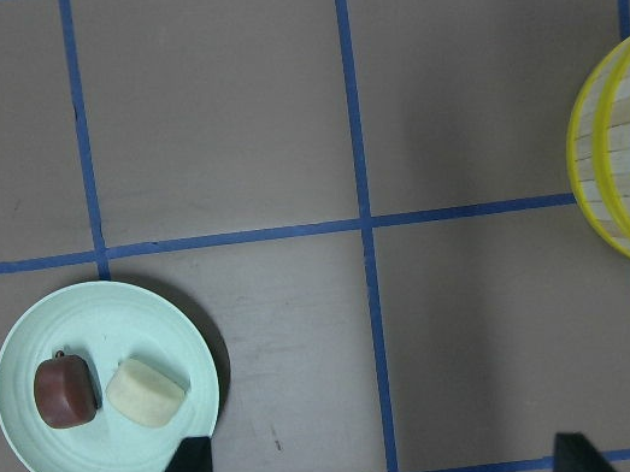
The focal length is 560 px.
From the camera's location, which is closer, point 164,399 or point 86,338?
point 164,399

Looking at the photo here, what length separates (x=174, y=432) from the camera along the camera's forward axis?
20.29 inches

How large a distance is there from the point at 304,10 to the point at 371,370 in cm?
32.6

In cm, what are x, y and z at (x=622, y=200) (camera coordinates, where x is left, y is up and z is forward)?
(-22.0, 2.6, 39.1)

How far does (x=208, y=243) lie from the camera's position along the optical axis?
508 millimetres

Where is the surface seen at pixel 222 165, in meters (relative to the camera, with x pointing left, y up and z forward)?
(0.083, 0.063, 0.503)

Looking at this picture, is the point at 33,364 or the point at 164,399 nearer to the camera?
the point at 164,399

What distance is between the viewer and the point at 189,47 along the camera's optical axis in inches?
19.66

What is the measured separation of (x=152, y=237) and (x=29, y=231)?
0.112 meters

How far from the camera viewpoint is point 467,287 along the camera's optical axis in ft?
1.627

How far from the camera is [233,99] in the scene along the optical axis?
49.9 centimetres

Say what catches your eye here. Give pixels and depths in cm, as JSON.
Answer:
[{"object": "dark reddish-brown bun", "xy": [65, 393], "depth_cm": 48.2}, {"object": "pale green plate", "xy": [69, 470], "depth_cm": 51.6}, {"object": "cream-white bun", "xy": [148, 393], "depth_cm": 47.8}]

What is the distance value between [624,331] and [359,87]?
0.324 metres

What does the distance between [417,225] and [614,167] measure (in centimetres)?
16.7

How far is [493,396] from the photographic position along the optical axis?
1.641 feet

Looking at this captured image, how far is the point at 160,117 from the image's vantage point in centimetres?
50.4

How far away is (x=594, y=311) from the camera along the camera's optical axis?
1.608 ft
